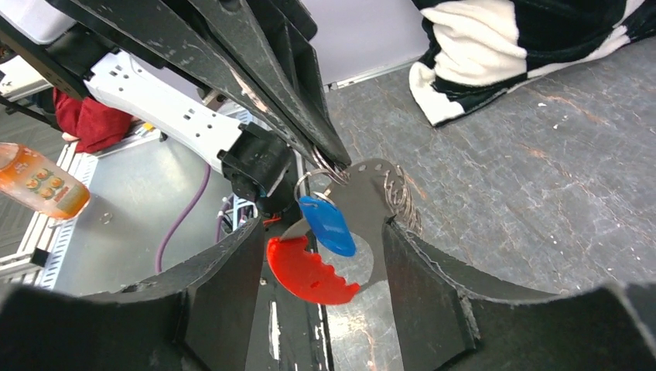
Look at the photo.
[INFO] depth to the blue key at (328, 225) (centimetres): 15.7
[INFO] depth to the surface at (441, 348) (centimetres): 7.4
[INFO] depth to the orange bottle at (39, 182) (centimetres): 57.2
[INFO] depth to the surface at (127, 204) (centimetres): 63.2
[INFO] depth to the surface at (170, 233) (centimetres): 54.7
